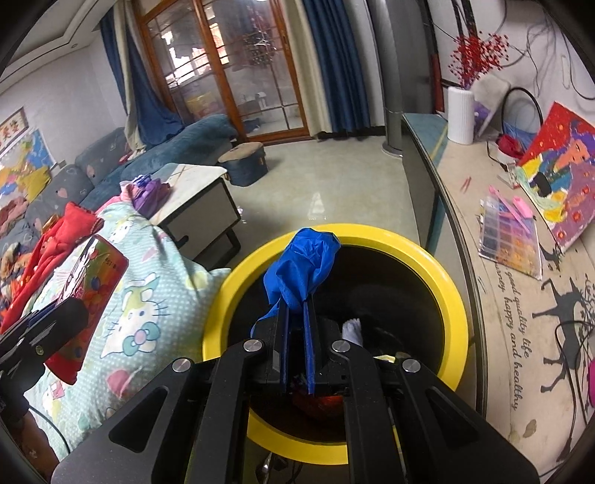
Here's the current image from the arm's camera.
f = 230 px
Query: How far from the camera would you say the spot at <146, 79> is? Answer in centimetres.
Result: 165.3 centimetres
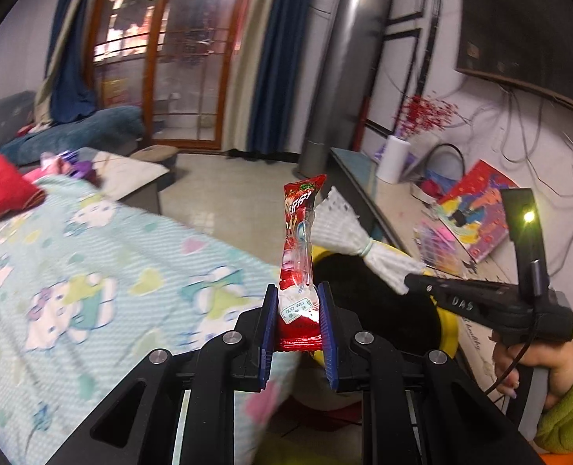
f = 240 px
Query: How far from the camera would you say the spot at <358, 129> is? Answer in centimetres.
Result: 171.0 centimetres
